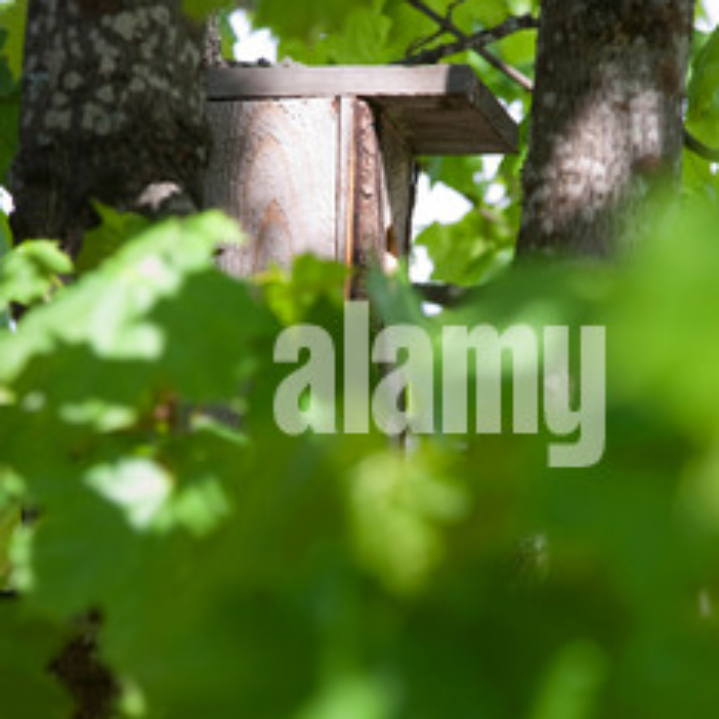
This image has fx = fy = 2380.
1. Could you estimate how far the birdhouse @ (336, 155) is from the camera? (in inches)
Around 78.6in.
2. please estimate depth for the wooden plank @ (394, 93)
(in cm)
Around 199.7cm.
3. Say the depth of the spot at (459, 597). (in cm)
Around 110.2cm.
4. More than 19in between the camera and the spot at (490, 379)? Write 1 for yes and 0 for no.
1
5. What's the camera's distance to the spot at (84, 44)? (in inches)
Around 63.9in.
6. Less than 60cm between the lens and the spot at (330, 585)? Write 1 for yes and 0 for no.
0
